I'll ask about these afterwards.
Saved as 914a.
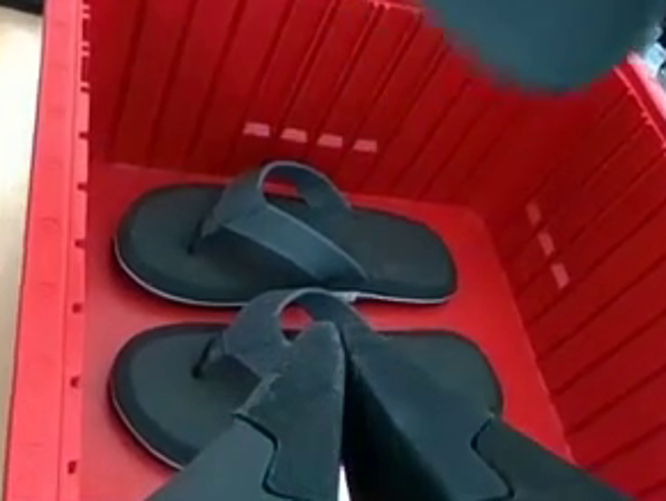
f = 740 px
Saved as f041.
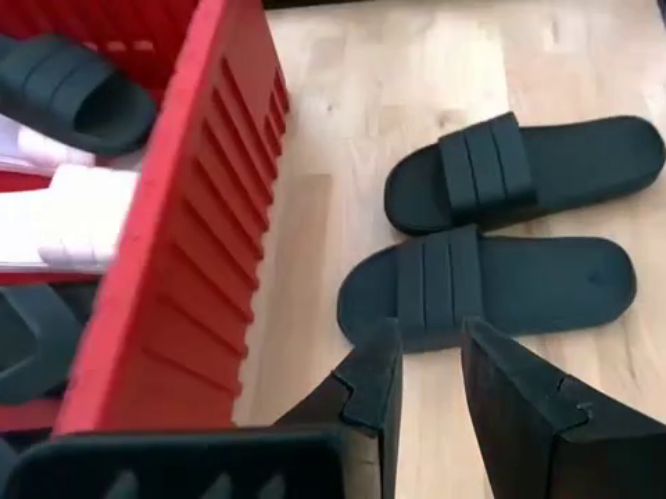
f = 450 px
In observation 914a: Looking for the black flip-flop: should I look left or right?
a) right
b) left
b) left
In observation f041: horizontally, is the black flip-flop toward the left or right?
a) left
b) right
b) right
